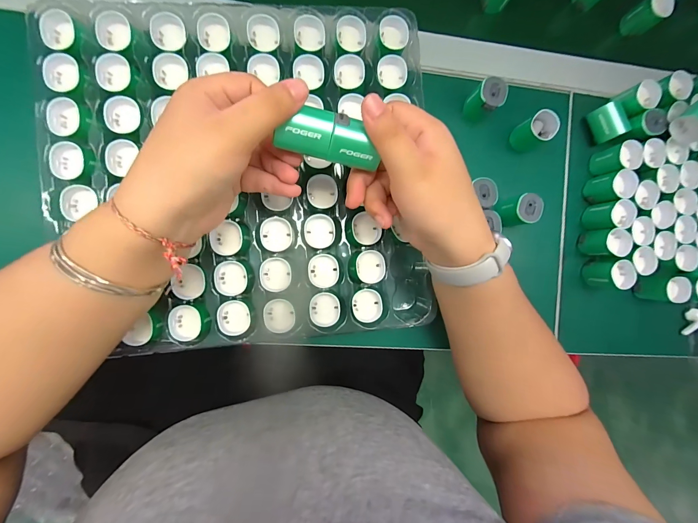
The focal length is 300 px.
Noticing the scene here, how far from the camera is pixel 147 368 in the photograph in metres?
0.470

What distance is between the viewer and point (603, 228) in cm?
32.1

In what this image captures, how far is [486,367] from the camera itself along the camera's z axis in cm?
26.7

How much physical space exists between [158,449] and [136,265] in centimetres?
12.7

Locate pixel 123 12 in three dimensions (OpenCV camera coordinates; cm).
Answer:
(-18.7, -20.6, 25.2)

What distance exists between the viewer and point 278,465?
0.195 meters

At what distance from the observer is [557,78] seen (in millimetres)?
360

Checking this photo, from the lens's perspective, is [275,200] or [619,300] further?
[619,300]

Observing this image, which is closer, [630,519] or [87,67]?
[630,519]

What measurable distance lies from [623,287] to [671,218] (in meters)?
0.093

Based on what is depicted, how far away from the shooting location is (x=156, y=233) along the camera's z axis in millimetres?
175

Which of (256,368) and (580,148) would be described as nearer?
(580,148)

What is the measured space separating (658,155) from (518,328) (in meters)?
0.268

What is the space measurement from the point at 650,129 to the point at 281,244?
16.09 inches

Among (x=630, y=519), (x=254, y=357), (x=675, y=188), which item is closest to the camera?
(x=630, y=519)

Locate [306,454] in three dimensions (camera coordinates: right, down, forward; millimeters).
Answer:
(-28, 128, 201)

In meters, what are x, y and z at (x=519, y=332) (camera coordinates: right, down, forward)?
(0.140, 0.059, 0.250)

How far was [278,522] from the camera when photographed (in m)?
0.170

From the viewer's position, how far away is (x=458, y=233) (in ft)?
0.679

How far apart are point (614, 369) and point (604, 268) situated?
142.2 centimetres

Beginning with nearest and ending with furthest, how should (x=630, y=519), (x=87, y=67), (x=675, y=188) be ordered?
(x=630, y=519) → (x=87, y=67) → (x=675, y=188)

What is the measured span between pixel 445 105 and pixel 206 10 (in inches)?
9.66

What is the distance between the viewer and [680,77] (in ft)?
1.079
